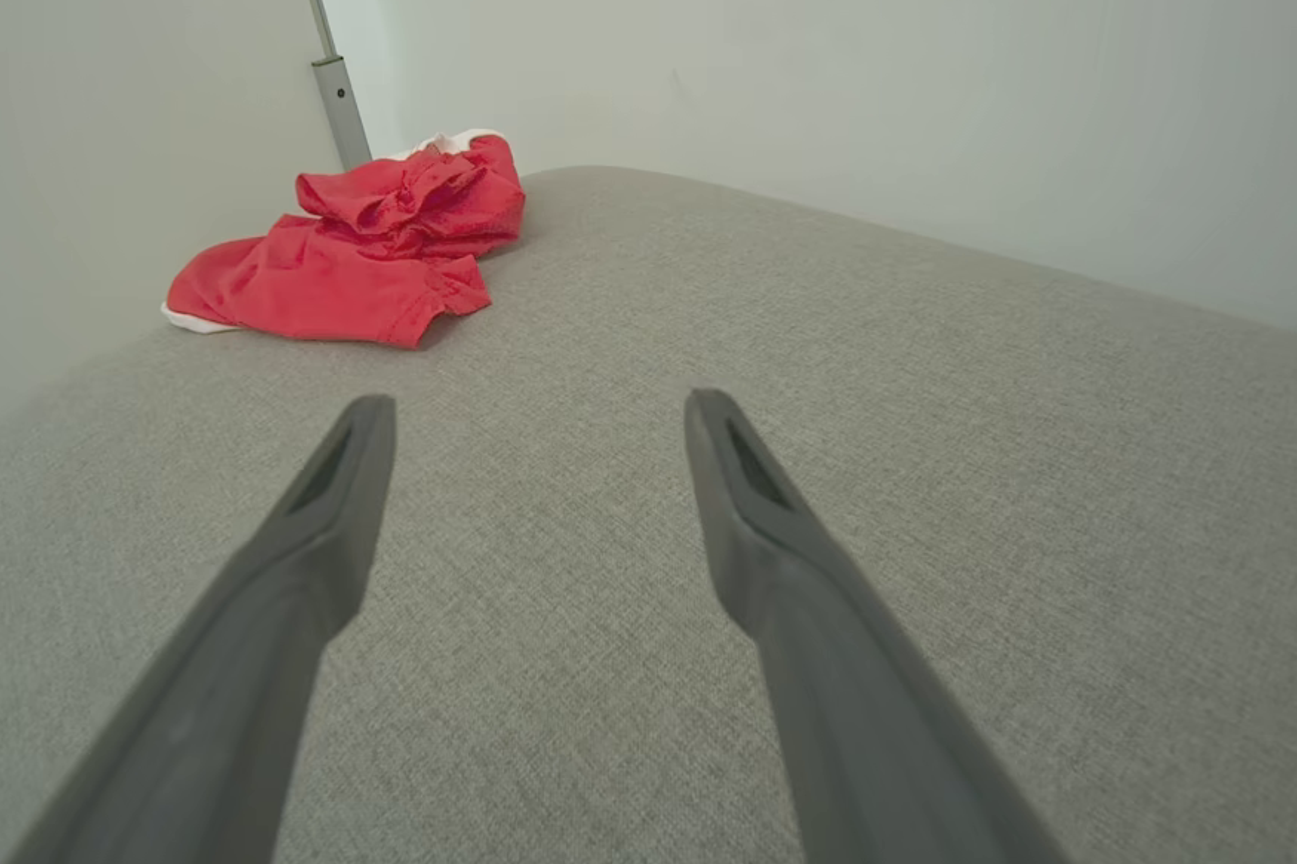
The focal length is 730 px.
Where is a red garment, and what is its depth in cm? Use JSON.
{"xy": [357, 274], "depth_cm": 35.5}
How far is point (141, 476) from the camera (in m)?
0.31
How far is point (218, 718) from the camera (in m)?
0.06
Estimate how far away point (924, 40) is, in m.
0.49
